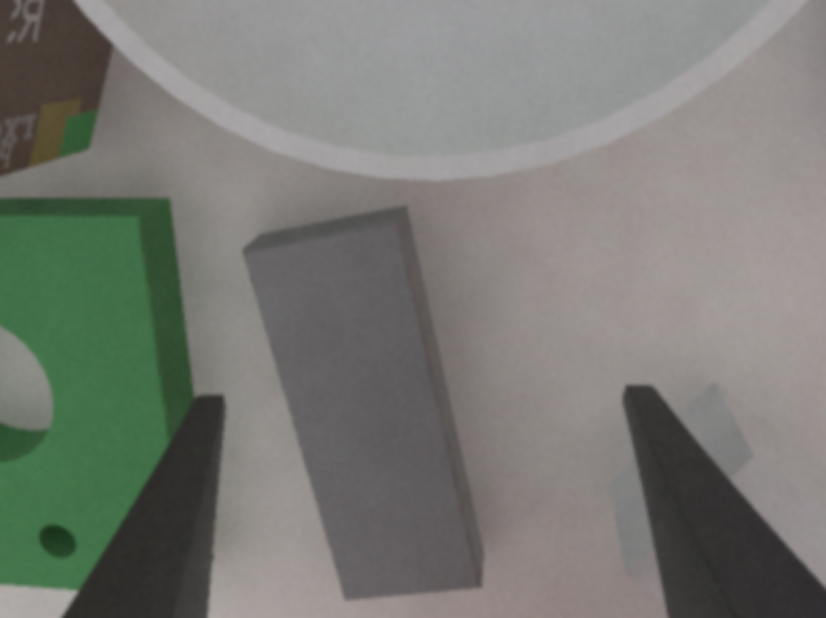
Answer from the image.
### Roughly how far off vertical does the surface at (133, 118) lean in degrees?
90

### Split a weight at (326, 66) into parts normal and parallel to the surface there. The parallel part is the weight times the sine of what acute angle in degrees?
62

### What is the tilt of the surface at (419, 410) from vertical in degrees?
90

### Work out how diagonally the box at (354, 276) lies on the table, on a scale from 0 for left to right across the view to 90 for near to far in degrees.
78

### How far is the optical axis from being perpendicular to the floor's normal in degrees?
70

